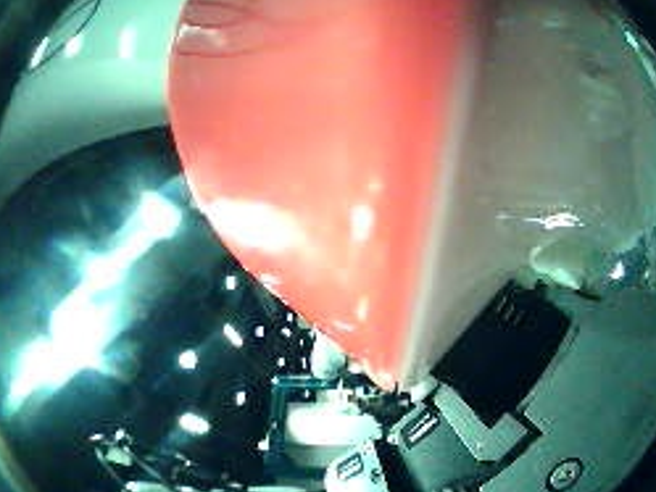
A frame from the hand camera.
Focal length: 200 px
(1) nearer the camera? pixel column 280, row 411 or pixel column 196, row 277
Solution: pixel column 280, row 411
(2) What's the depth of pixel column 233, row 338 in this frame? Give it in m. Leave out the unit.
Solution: 3.58
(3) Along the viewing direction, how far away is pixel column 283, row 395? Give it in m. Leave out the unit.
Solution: 0.61
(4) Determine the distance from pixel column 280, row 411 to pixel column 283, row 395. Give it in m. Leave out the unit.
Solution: 0.06
